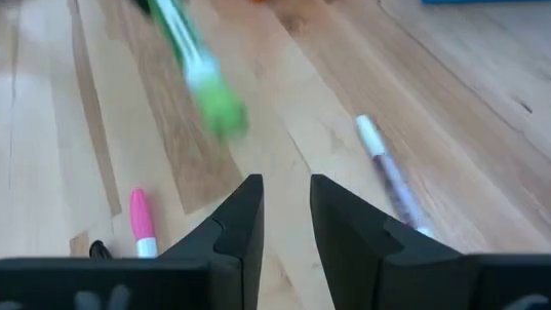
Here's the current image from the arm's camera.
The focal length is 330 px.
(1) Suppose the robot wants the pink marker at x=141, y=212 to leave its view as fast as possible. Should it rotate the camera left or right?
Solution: right
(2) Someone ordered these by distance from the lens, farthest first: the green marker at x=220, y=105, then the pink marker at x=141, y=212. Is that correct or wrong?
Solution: wrong
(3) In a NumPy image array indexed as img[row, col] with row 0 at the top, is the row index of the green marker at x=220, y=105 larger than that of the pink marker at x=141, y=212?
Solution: no
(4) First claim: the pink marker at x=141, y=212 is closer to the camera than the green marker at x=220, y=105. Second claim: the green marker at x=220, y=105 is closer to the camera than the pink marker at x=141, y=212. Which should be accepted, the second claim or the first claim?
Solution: the second claim
